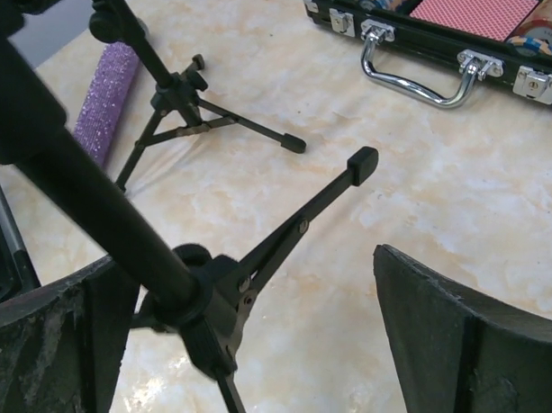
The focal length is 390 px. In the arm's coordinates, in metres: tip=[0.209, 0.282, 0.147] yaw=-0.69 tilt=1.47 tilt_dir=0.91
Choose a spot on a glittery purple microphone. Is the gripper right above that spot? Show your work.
Glittery purple microphone: at (102, 104)
Where the gripper would land: (323, 342)
Gap right in the picture ≈ -0.214 m
Gap up in the picture ≈ 0.254 m
Picture right, in the arm's axes = (cos(yaw), sin(yaw)) = (cos(-0.69), sin(-0.69)) = (0.771, -0.637)
Picture up, in the arm's axes = (-sin(yaw), cos(yaw)) = (0.637, 0.771)
Move = gap right × picture right + gap up × picture up = -0.214 × (0.771, -0.637) + 0.254 × (0.637, 0.771) = (-0.003, 0.332) m
Goal = tip + move = (0.209, 0.282) + (-0.003, 0.332) = (0.206, 0.614) m
Distance to move = √((-0.003)² + 0.332²) = 0.332 m
Lined up (within 0.02 m)? 0.332 ≥ 0.02, so no
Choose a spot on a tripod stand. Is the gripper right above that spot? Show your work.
Tripod stand: at (115, 26)
Where the gripper would land: (323, 342)
Gap right in the picture ≈ -0.101 m
Gap up in the picture ≈ 0.180 m
Picture right, in the arm's axes = (cos(yaw), sin(yaw)) = (cos(-0.69), sin(-0.69)) = (0.771, -0.637)
Picture up, in the arm's axes = (-sin(yaw), cos(yaw)) = (0.637, 0.771)
Move = gap right × picture right + gap up × picture up = -0.101 × (0.771, -0.637) + 0.180 × (0.637, 0.771) = (0.037, 0.203) m
Goal = tip + move = (0.209, 0.282) + (0.037, 0.203) = (0.246, 0.485) m
Distance to move = √(0.037² + 0.203²) = 0.206 m
Lined up (within 0.02 m)? 0.206 ≥ 0.02, so no
